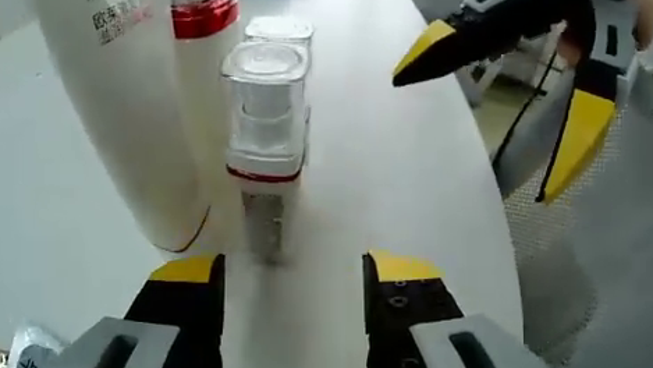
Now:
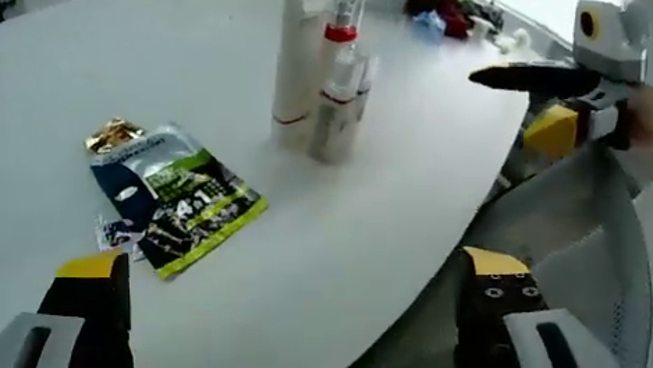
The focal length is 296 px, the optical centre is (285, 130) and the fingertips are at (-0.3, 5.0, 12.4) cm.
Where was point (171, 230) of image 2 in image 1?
out of view
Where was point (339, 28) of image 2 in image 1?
[198, 6]
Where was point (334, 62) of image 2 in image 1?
[231, 84]
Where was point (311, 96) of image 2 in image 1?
[208, 182]
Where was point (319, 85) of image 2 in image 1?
[220, 156]
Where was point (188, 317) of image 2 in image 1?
out of view
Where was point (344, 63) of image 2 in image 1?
[259, 80]
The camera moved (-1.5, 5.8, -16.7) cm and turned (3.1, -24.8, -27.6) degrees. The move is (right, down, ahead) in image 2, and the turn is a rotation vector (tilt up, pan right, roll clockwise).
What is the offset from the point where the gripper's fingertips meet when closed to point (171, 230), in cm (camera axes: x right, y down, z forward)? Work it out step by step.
In image 1: out of view, so can't triangulate
Depth by eye ≈ 22.6 cm
Right of the camera ≈ -9.6 cm
Down from the camera ≈ 8.4 cm
From the fingertips = (right, down, depth) − fingertips = (-9.6, 8.4, 22.6) − (-0.3, 5.0, 12.4) = (-9.3, 3.4, 10.2) cm
Between the fingers? no
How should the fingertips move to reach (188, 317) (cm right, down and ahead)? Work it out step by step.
In image 1: out of view, so can't triangulate
Depth by eye ≈ 17.4 cm
Right of the camera ≈ -7.0 cm
Down from the camera ≈ 13.5 cm
From the fingertips = (right, down, depth) − fingertips = (-7.0, 13.5, 17.4) − (-0.3, 5.0, 12.4) = (-6.7, 8.5, 5.0) cm
Between the fingers? no
